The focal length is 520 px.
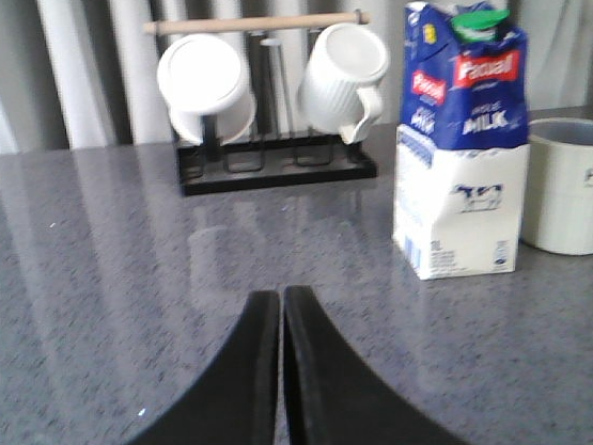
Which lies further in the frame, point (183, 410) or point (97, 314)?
point (97, 314)

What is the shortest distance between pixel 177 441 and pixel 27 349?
0.335 metres

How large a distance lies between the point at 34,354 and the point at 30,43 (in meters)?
0.485

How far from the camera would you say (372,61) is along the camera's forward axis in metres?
0.506

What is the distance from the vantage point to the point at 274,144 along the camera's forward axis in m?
0.672

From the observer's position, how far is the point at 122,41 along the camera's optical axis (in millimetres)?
667

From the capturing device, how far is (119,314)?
380 millimetres

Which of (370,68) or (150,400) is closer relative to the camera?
(150,400)

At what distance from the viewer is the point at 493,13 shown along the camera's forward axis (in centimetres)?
33.4

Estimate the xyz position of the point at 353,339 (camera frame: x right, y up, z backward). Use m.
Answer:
(0.037, -0.077, -0.350)

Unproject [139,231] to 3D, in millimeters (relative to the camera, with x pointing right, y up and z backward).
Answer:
(-147, -8, -493)

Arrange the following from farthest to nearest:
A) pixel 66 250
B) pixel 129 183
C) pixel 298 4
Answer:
pixel 298 4
pixel 129 183
pixel 66 250

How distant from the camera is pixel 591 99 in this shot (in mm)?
825

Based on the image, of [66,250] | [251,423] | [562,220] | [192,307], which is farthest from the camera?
[66,250]

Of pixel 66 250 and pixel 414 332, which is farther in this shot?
pixel 66 250

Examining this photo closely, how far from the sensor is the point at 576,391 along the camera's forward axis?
307mm

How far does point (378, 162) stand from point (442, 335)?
1.044 feet

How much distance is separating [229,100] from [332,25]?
13.3 centimetres

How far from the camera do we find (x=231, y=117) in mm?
512

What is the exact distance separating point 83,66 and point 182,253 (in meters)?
0.359

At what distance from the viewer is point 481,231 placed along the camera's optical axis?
391 millimetres

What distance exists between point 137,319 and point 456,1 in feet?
2.066

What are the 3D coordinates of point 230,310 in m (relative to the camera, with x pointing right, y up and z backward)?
(-0.047, -0.062, -0.379)
